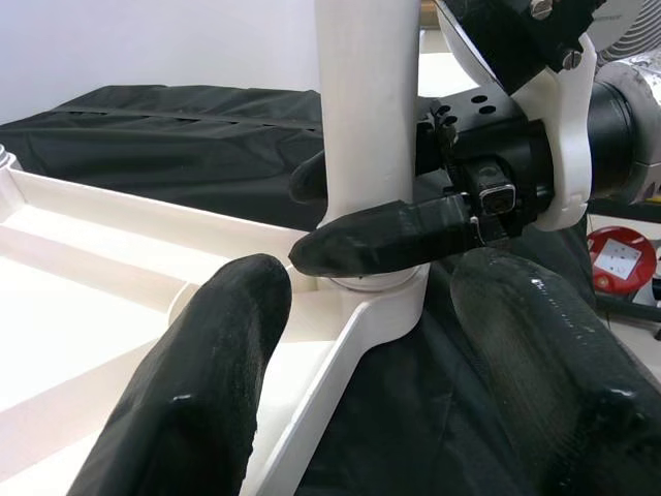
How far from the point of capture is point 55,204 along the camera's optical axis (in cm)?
29.3

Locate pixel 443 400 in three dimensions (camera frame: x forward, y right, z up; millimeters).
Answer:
(178, 47, -65)

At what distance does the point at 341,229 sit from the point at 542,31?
0.291 feet

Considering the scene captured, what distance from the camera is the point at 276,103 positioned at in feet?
1.630

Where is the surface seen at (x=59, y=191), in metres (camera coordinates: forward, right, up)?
(0.284, -0.185, 0.037)

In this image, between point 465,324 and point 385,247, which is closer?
point 465,324

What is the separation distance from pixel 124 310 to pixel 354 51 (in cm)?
17.6

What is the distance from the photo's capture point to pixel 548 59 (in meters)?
0.128

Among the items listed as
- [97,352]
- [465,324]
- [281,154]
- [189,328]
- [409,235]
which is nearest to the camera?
[189,328]

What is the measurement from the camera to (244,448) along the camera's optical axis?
2.74 inches

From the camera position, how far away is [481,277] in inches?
3.33

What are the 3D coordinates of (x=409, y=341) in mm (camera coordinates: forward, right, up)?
(206, 37, -46)

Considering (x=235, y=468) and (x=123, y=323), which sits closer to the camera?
(x=235, y=468)

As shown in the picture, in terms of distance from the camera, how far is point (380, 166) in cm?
16.4

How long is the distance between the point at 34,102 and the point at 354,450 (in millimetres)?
538

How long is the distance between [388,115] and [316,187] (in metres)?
0.068

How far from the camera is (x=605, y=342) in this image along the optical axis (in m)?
0.060

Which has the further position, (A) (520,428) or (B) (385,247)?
(B) (385,247)

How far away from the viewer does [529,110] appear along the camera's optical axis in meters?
0.154

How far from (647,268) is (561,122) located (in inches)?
40.96

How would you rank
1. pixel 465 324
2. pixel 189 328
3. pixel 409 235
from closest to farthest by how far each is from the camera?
pixel 189 328 < pixel 465 324 < pixel 409 235

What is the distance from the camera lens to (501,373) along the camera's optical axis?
0.252 ft

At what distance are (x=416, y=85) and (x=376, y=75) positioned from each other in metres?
0.019
